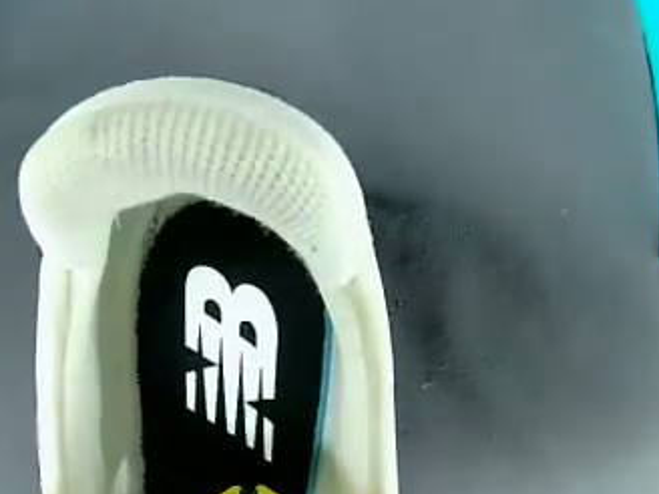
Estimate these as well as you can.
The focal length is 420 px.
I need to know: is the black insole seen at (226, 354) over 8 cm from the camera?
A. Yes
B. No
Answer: A
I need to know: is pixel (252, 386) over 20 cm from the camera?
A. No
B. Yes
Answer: A
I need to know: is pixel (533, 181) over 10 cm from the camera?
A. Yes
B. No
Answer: A
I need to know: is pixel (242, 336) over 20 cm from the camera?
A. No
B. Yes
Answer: A
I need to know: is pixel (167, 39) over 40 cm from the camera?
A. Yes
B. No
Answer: B
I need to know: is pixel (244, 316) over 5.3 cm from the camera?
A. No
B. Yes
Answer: B
